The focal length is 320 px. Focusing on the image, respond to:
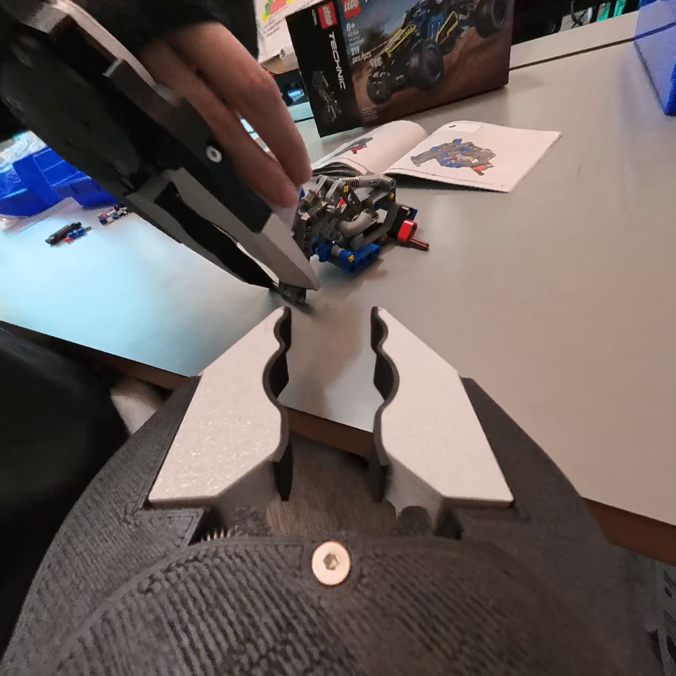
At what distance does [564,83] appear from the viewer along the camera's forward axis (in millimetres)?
368

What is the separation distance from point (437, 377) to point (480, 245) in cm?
15.1

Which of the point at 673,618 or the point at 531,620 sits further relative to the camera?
the point at 673,618

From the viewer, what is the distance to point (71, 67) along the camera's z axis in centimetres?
10.5

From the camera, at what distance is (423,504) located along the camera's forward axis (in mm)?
66

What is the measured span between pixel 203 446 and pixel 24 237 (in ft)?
2.737

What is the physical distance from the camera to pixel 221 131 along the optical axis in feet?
0.465

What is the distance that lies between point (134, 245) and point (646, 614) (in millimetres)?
627

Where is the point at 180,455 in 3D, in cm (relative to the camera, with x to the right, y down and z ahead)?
(-3.4, 2.6, 6.9)

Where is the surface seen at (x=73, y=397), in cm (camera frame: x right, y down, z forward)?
(-18.5, 4.1, 22.0)

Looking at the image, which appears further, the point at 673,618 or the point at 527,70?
the point at 527,70

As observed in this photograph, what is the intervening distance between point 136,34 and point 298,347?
0.146m

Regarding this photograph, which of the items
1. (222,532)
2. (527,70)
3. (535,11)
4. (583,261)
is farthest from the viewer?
(535,11)

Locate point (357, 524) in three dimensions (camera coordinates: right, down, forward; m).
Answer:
(0.011, 0.107, 0.186)

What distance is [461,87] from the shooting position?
424 mm

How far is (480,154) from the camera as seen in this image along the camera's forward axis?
0.947ft

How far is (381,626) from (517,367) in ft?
0.417

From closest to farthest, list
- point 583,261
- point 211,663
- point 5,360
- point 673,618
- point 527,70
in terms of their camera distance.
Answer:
point 211,663
point 583,261
point 5,360
point 673,618
point 527,70

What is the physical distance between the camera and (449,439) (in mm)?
75

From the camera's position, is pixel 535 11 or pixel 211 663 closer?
pixel 211 663

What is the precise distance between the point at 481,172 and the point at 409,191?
5.8cm

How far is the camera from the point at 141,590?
0.046 m

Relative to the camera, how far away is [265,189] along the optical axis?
16.2 cm
